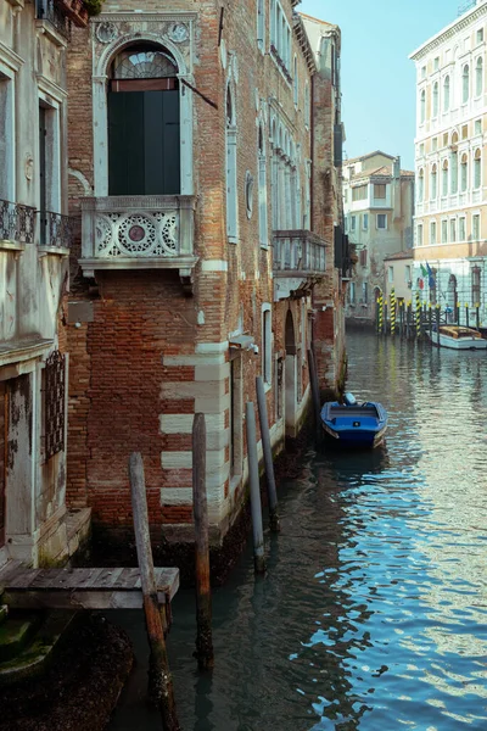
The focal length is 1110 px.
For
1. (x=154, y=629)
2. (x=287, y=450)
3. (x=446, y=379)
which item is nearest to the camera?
(x=154, y=629)

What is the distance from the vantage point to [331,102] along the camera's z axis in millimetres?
23875

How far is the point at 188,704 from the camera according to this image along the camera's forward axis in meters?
7.65

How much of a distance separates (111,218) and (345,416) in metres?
10.6

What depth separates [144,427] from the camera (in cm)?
998

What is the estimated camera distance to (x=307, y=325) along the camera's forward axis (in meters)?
21.2

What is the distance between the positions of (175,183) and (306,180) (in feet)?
40.1

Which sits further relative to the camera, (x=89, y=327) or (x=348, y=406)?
(x=348, y=406)

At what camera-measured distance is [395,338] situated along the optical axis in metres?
49.7

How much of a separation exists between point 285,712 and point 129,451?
3098 millimetres

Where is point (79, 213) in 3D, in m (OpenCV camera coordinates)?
(-1.42, -1.32, 9.67)

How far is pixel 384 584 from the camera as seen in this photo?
10.7m

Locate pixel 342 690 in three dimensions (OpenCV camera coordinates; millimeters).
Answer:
(720, 2353, 8062)

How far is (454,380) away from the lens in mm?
30141

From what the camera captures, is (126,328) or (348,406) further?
(348,406)

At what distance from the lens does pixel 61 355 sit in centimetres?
922

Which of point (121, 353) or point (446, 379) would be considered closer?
point (121, 353)

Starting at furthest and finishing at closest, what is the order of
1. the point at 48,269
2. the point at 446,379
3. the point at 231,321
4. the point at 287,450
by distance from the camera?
the point at 446,379
the point at 287,450
the point at 231,321
the point at 48,269

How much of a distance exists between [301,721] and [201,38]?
5797 mm

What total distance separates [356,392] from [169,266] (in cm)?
1785

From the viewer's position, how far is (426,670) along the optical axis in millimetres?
8469

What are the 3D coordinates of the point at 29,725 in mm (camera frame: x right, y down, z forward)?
(-1198, 2018, 6234)

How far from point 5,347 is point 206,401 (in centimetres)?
302
